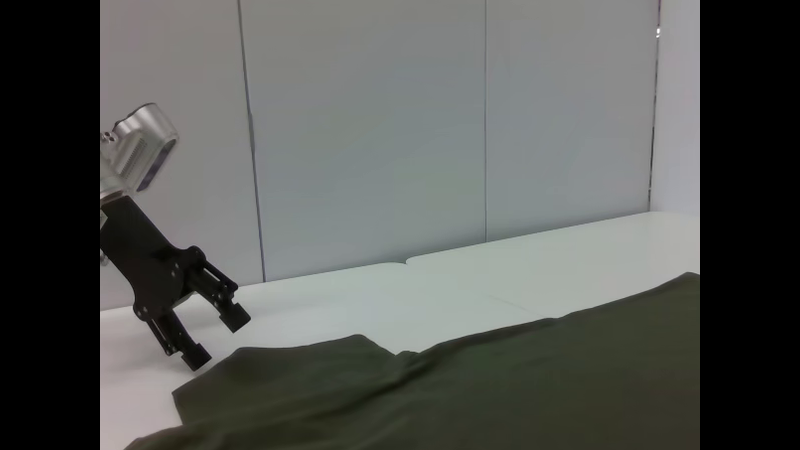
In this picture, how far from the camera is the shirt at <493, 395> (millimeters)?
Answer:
About 453mm from the camera.
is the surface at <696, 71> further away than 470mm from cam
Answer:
Yep.
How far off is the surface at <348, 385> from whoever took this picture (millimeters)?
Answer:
I'd estimate 471mm.
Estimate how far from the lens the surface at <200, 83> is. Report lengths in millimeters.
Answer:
734mm from the camera.
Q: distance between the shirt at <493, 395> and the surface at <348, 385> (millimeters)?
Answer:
I get 113mm.
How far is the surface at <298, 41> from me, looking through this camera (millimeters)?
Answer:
Approximately 785mm.
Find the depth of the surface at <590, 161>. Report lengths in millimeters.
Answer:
The depth is 1092mm.
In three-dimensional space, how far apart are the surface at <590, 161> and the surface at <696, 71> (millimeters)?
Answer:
Somewhere around 234mm.
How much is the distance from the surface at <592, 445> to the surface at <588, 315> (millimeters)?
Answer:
I'd say 253mm.
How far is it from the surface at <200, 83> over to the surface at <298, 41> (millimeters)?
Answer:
It's about 137mm.
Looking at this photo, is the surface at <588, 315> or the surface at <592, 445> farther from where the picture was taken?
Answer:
I think the surface at <588, 315>.
